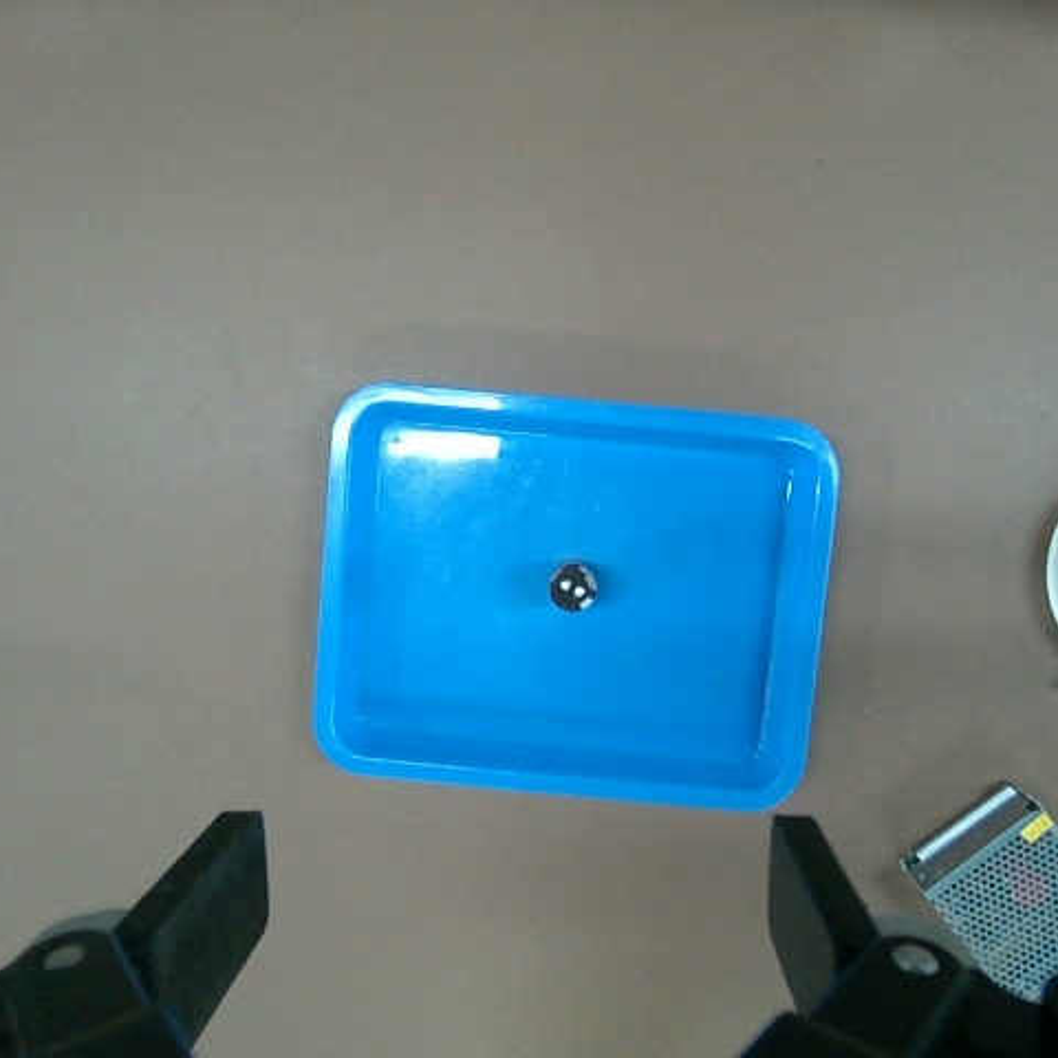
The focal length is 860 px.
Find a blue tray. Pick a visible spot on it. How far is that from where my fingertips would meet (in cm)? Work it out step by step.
Where the fingertips would meet: at (517, 861), depth ≈ 16.4 cm
Blue tray: at (472, 671), depth ≈ 59.9 cm
Forward = object depth − fingertip depth = 59.9 − 16.4 = 43.5 cm
Right of the fingertips ≈ -5.9 cm
Down from the fingertips ≈ 3.1 cm
Straight-line distance = √(forward² + right² + down²) = √(43.5² + (-5.9)² + 3.1²) = 44.0 cm
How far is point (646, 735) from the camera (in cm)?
60.3
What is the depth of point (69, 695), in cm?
60.1
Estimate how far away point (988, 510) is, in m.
0.590
